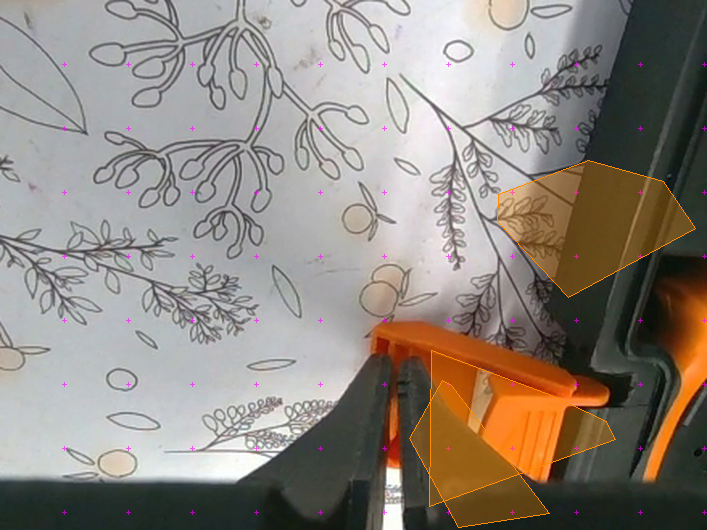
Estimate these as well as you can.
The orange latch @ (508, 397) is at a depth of 0.12 metres.
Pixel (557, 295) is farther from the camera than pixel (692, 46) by 0.03 metres.
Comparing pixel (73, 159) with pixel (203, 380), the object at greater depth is pixel (203, 380).
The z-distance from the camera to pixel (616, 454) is 0.13 metres.
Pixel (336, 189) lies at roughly 0.14 metres from the camera.
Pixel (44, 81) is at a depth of 0.12 metres.
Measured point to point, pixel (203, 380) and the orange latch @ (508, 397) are 0.07 metres apart.
